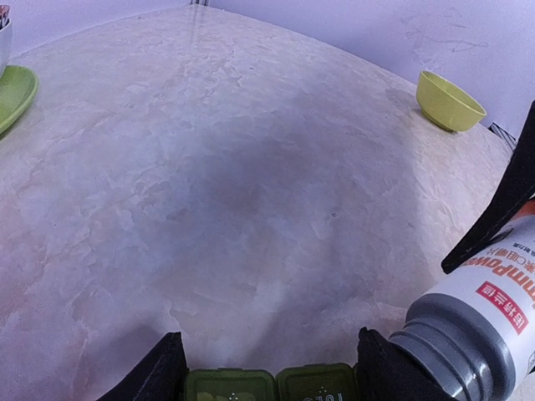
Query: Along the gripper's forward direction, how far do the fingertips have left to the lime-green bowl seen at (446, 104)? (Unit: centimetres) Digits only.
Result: 27.3
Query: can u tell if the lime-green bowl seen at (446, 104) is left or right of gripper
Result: right
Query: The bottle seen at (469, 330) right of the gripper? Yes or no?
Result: Yes.
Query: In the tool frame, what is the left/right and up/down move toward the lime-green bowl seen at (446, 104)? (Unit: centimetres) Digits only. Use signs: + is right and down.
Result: [22.7, -5.8]
